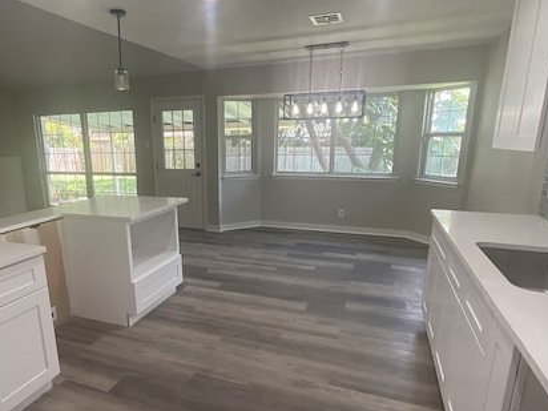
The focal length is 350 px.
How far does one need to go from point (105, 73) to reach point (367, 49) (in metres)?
3.78

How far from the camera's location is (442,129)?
497cm

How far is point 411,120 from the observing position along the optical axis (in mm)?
5216

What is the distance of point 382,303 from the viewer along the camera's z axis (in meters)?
3.20

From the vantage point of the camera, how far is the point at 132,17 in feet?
9.73

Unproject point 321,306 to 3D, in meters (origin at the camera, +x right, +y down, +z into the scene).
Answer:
(0.38, 0.89, 3.09)

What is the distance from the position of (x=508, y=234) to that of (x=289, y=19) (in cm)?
235

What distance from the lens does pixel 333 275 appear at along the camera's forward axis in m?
3.81

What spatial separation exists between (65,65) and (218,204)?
2929mm

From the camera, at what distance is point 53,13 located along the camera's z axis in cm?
296

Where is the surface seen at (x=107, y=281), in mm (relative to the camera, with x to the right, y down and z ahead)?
(-1313, 594, 2557)

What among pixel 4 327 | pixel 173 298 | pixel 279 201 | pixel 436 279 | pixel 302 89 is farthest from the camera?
pixel 279 201

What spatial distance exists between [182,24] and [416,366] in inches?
129

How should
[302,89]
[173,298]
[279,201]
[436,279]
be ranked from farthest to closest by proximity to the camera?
1. [279,201]
2. [302,89]
3. [173,298]
4. [436,279]

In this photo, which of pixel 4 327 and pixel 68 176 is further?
pixel 68 176

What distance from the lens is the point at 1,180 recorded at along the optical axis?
619 centimetres

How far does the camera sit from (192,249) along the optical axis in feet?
15.1

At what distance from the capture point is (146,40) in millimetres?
3622

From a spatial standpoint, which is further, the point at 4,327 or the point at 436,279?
the point at 436,279

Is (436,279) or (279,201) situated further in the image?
(279,201)

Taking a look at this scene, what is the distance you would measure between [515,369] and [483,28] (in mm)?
3574

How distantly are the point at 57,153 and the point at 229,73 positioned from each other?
3.85 metres

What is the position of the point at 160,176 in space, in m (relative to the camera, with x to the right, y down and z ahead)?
(-1.92, -0.47, 5.69)
